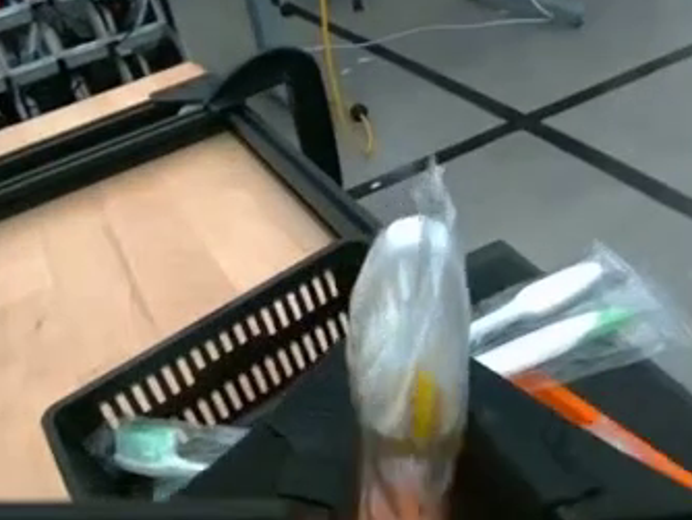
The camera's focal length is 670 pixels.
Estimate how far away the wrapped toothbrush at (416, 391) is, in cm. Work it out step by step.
Actual size: about 1.4 cm
Endpoints: (351, 391), (469, 391)
Size in pixels = 469 - 351 = 118 px
Depth = focal length * actual size / size in pixels = 670 * 1.4 / 118 = 7.9 cm
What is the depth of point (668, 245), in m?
1.59
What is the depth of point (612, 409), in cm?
21.0
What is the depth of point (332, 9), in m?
3.44
